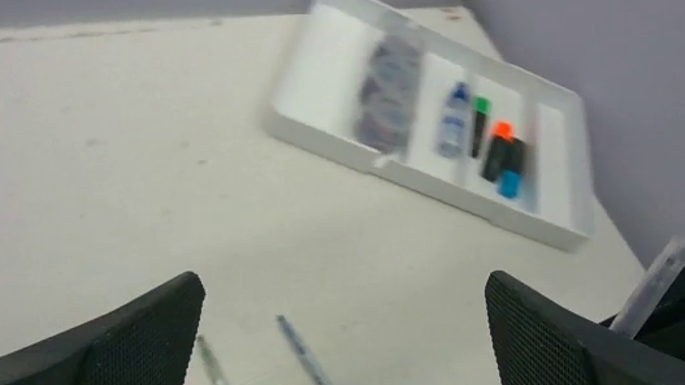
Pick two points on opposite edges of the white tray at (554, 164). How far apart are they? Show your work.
Physical size ~ 46.0 cm
Edges: (289, 53), (589, 171)
Size in the image = sqrt((589 - 289)**2 + (171 - 53)**2) = 322 px
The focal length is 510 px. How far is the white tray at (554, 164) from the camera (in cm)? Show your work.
Distance = focal length * physical size / size in the image = 510 * 46.0 / 322 = 72.9 cm
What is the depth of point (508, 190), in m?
0.67
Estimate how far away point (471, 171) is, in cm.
66.8
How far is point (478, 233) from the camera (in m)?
0.64
